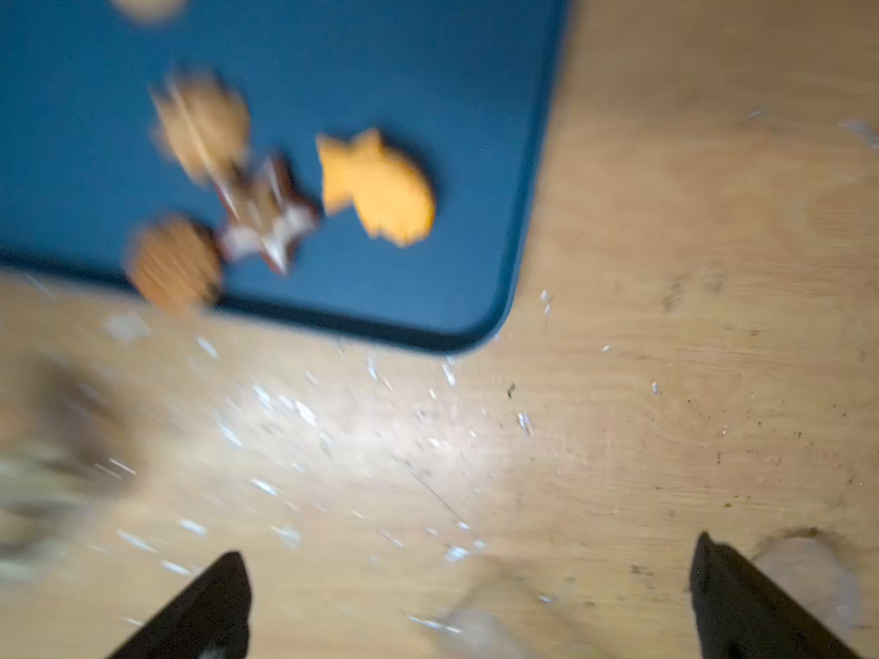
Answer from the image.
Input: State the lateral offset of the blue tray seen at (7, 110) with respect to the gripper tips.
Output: Left by 224 mm.
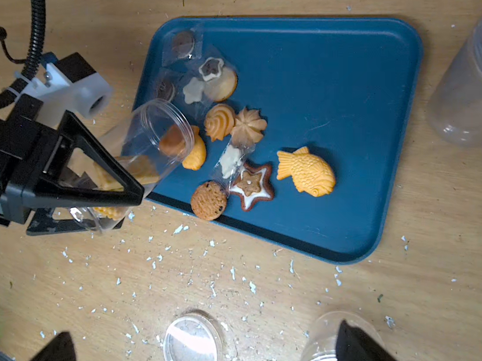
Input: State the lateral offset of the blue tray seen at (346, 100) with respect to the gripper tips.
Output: Right by 138 mm.
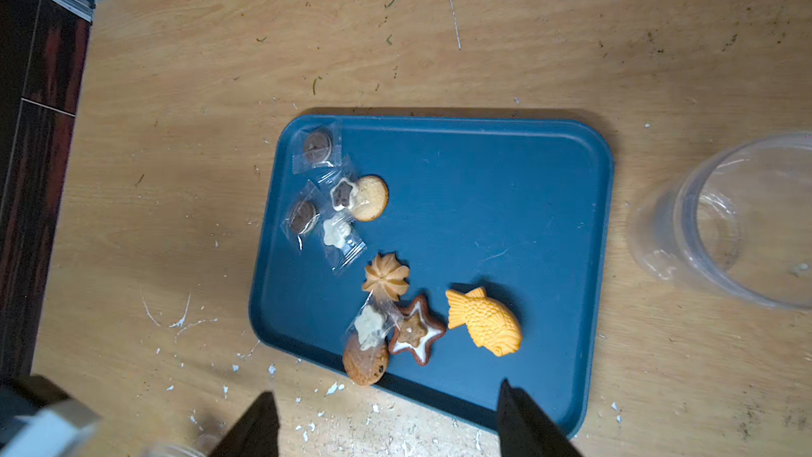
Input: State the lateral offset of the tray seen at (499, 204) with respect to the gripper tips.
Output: Right by 91 mm.
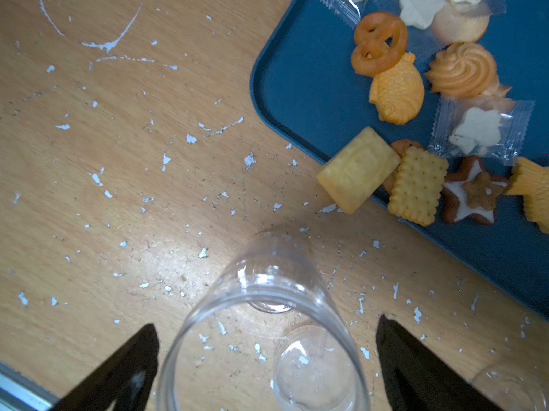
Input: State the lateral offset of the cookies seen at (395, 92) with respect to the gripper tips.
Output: Right by 91 mm.
